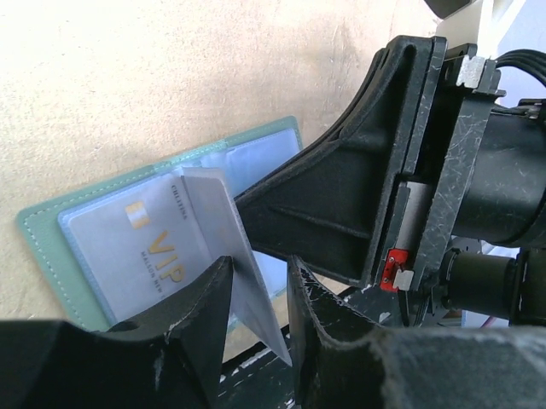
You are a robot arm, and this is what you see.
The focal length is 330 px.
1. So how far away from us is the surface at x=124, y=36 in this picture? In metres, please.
0.151 m from the camera.
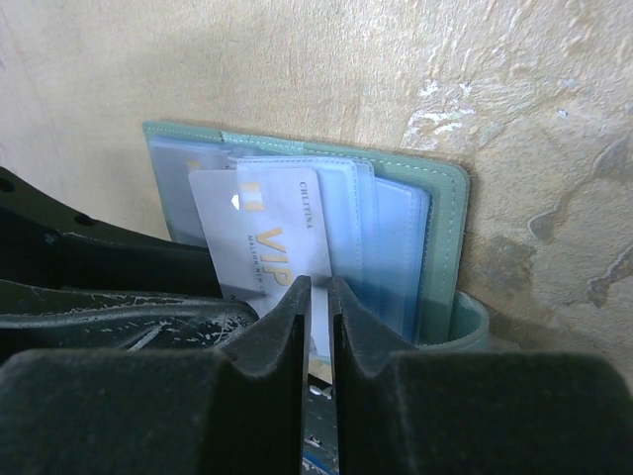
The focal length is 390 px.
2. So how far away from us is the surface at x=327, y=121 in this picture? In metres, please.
0.127 m from the camera.
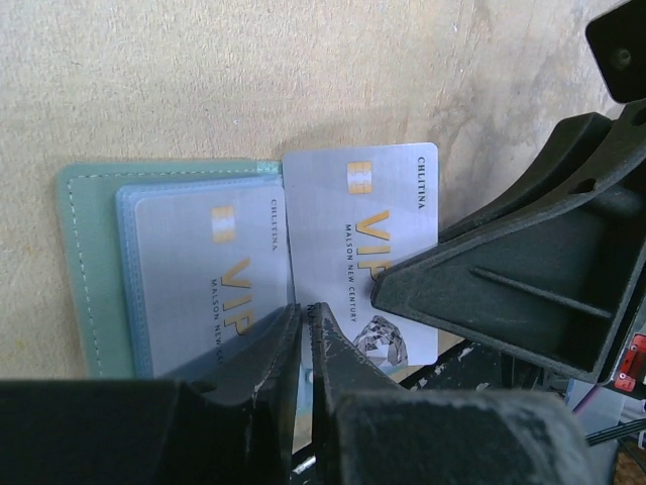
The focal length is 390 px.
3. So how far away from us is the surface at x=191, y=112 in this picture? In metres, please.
0.117 m from the camera.
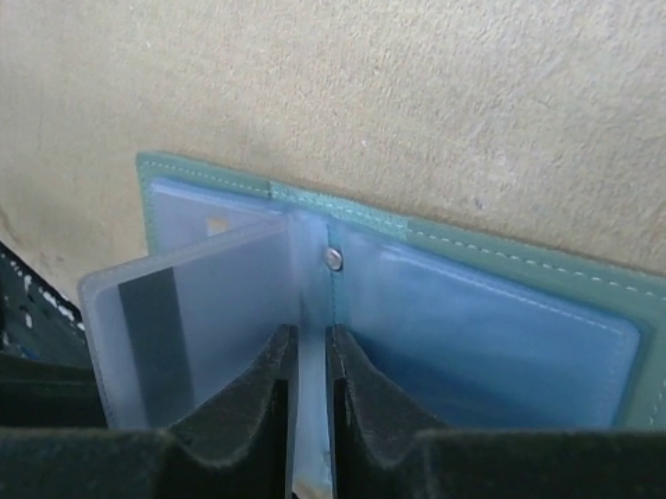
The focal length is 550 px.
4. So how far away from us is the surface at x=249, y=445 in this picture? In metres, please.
0.068 m from the camera.
